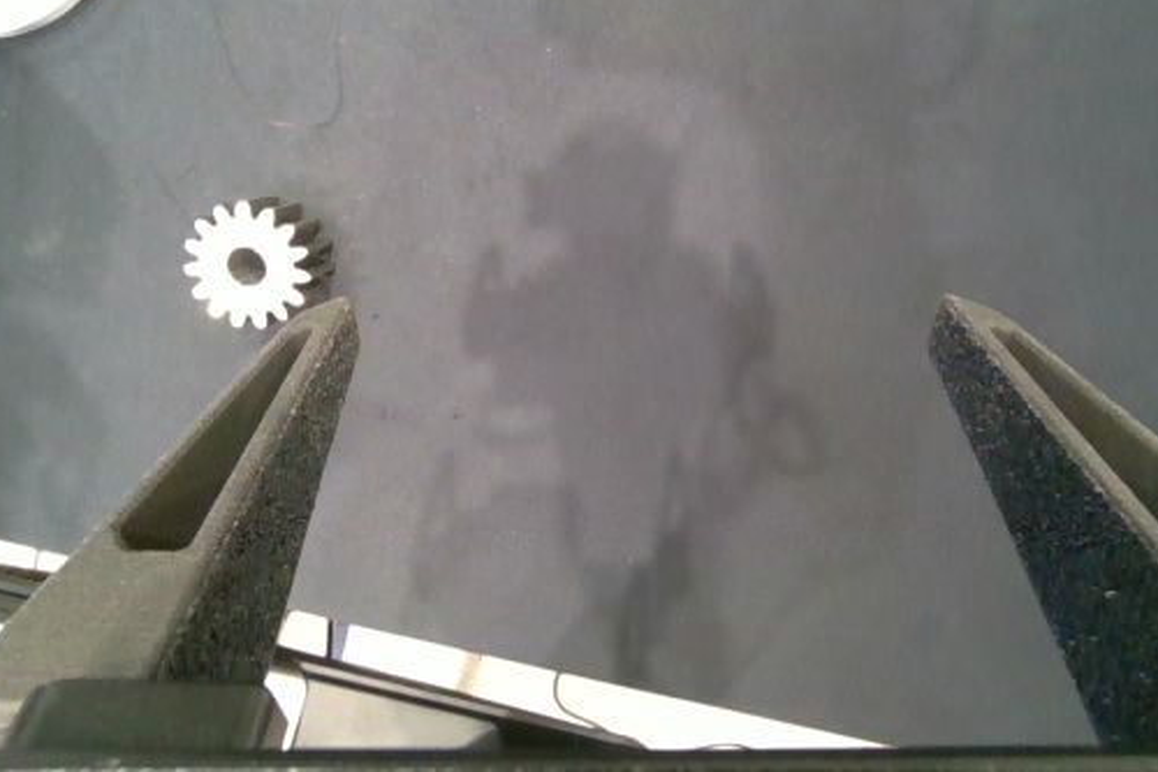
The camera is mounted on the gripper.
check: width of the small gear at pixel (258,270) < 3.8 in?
yes
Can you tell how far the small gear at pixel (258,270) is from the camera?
about 307 mm
